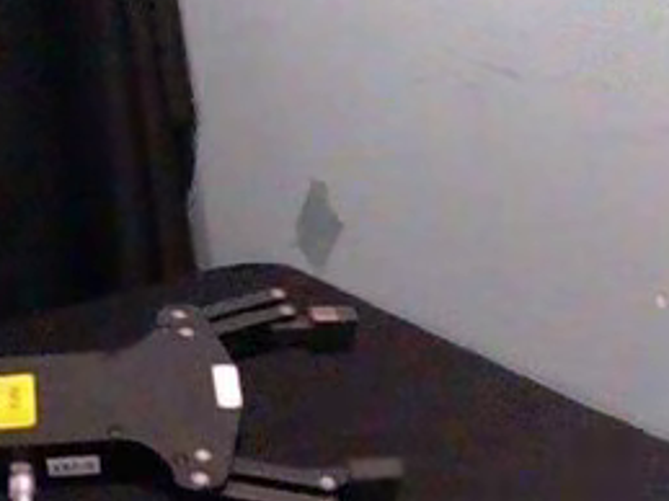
The estimated depth of the spot at [1, 300] from the camera is 37.4 inches.
The spot at [223, 145] is farther from the camera than the spot at [476, 429] by 13.8 inches.
The distance between the camera and the spot at [380, 378] comes out to 25.8 inches.
Between the spot at [58, 58] and the spot at [321, 347], the more distant from the lens is the spot at [58, 58].
The estimated depth of the spot at [213, 489] from the camera is 12.5 inches.
A straight line from the spot at [380, 378] to the spot at [476, 429] would be 3.6 inches long.
Going straight from the spot at [223, 145] to the spot at [213, 489] covers 25.3 inches.
